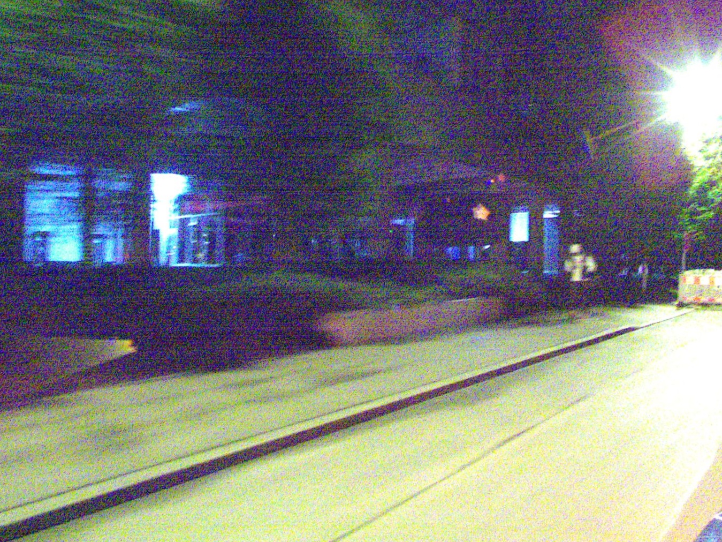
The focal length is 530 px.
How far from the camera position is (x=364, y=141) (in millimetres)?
8990

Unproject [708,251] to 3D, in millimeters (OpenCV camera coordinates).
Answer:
(21163, -1177, 35122)

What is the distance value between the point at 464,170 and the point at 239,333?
20.6m

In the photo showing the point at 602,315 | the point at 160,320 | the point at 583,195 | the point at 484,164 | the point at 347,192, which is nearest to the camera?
the point at 160,320

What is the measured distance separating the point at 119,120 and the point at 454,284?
26.4ft

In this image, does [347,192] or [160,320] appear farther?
[347,192]

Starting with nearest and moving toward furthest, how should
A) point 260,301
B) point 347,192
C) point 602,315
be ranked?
point 260,301
point 347,192
point 602,315

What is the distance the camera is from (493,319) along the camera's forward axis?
12619 millimetres

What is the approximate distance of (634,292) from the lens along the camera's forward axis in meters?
22.5

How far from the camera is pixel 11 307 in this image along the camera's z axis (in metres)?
5.40

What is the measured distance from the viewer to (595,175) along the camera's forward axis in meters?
23.9

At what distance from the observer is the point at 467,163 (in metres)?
22.2

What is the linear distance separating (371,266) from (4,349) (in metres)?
10.2

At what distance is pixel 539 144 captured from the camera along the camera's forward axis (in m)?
27.4

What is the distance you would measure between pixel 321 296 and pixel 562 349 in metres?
4.09

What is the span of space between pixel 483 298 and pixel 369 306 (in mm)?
3992

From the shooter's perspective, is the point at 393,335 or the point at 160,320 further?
the point at 393,335

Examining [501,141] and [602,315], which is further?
[501,141]

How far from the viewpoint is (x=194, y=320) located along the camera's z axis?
723 cm

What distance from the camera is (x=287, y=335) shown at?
8.32 metres

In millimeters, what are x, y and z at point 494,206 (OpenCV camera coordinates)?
(3870, -1825, 16053)

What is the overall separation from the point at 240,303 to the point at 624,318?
34.3ft

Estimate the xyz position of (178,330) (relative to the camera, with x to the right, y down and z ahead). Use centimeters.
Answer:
(-251, 79, 711)
